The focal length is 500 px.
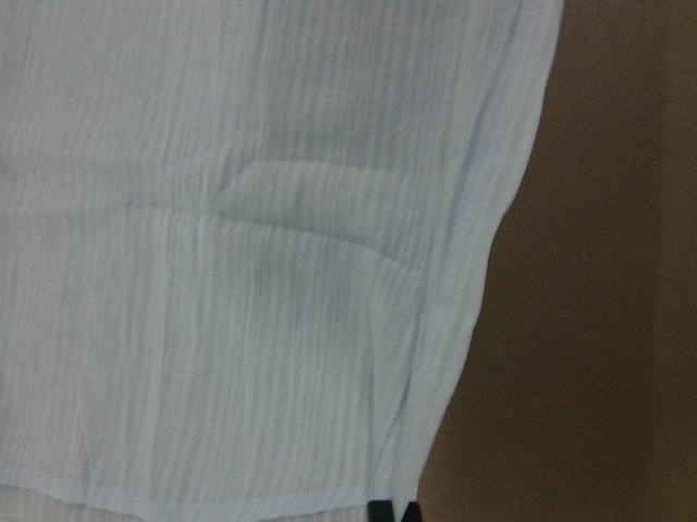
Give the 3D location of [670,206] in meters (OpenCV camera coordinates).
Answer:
(0.116, -0.019, 0.181)

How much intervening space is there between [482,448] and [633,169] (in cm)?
11.8

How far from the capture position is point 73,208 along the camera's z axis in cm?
22.5

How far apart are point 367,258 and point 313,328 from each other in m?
0.036

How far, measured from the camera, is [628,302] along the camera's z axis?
0.183 metres

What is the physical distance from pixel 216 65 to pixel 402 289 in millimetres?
124

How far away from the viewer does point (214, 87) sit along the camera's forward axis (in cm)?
21.5

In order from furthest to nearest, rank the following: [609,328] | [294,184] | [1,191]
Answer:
[1,191]
[294,184]
[609,328]

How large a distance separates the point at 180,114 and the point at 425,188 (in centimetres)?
11.0

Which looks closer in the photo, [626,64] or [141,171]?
[626,64]

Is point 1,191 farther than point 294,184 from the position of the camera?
Yes

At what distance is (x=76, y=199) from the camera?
0.225m

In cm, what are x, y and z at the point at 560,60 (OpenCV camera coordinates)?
(7.9, -7.5, 19.0)

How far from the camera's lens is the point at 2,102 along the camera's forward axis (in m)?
0.234

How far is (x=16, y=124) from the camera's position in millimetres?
232

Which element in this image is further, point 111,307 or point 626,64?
point 111,307

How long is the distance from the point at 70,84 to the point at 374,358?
183mm

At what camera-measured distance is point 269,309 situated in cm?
20.7

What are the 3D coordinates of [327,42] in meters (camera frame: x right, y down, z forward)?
(-0.009, -0.089, 0.206)

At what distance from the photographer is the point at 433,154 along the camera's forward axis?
0.196m

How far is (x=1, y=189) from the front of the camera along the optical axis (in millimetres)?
232

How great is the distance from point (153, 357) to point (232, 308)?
0.042 metres

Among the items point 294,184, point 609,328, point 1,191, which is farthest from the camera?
point 1,191
